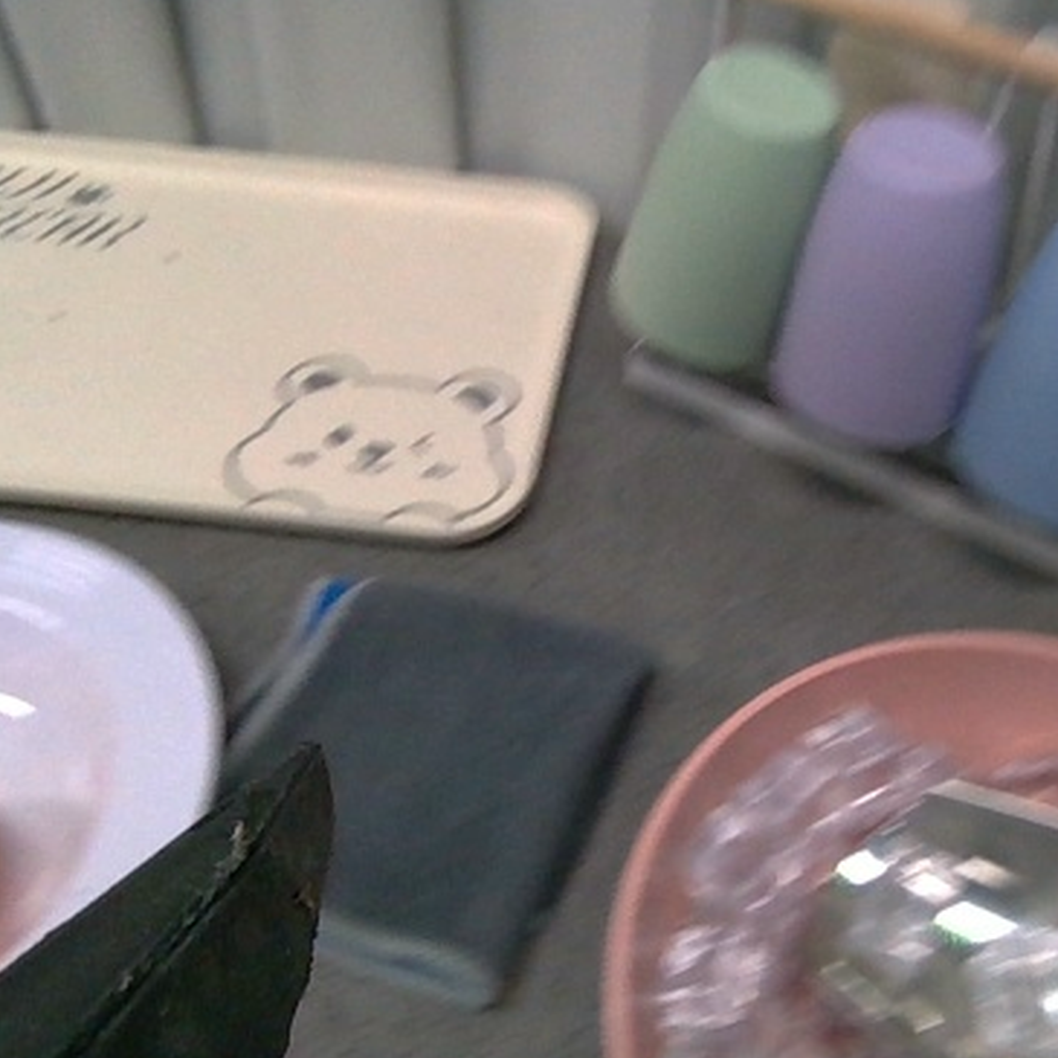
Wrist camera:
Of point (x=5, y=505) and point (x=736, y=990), point (x=5, y=505) is lower.
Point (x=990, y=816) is 8.9 centimeters above the table.
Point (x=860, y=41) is 15.1 centimeters above the table.
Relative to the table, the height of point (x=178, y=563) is 0.0 centimeters.
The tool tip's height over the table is 25.1 centimeters.
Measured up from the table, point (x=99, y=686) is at 1.9 centimeters.
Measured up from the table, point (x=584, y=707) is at 2.5 centimeters.
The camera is 33.6 centimeters above the table.
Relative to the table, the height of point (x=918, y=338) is 10.5 centimeters.
